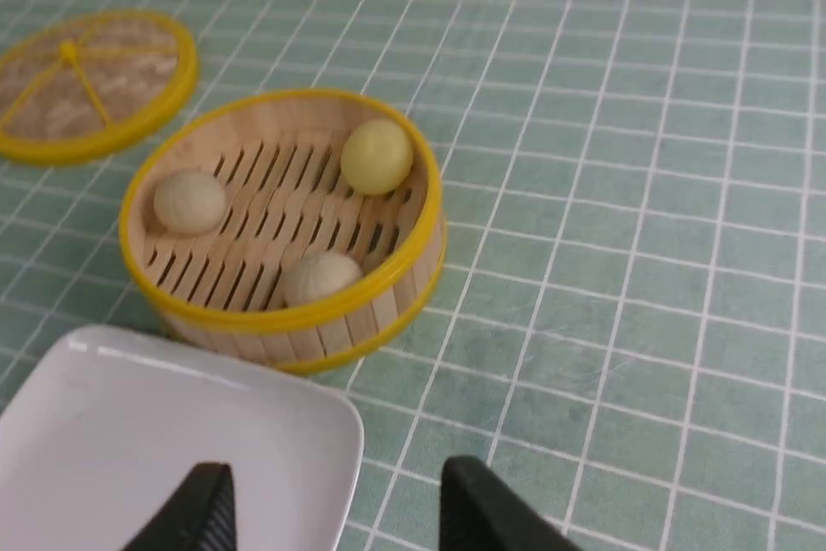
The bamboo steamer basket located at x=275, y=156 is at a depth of 24 in.
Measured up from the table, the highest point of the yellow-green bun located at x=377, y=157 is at 3 in.
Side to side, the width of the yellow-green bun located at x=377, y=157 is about 2 in.
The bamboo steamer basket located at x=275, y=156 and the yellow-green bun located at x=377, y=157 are 4 in apart.
